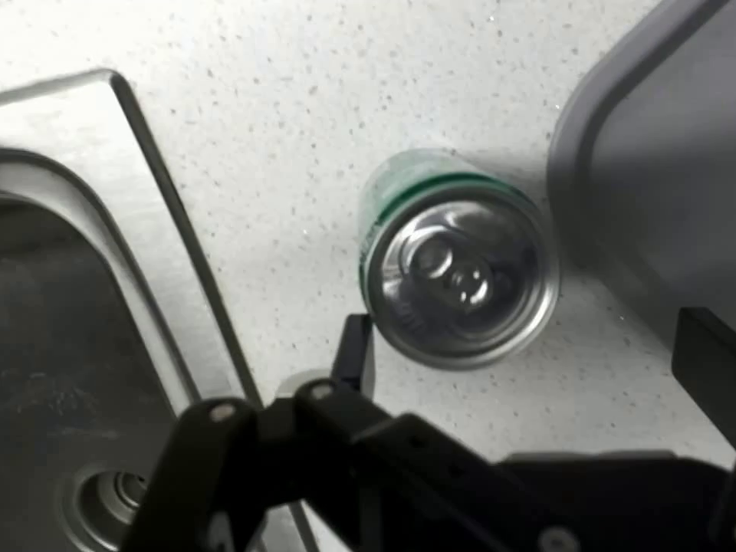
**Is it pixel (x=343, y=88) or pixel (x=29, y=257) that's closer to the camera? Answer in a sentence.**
For pixel (x=343, y=88) versus pixel (x=29, y=257), closer to the camera is pixel (x=343, y=88).

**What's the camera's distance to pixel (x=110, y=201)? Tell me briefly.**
The depth at pixel (x=110, y=201) is 268 millimetres.

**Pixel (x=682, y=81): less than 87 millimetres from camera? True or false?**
false

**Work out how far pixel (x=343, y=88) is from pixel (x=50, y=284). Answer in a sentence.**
Taking depth into account, pixel (x=343, y=88) and pixel (x=50, y=284) are 196 millimetres apart.

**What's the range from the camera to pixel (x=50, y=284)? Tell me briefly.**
The depth at pixel (x=50, y=284) is 316 millimetres.

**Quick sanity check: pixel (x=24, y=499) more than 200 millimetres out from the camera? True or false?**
true

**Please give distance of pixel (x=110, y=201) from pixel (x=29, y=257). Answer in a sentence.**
The real-world distance between pixel (x=110, y=201) and pixel (x=29, y=257) is approximately 70 millimetres.

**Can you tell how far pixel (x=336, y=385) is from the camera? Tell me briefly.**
The camera sees pixel (x=336, y=385) at a depth of 117 millimetres.

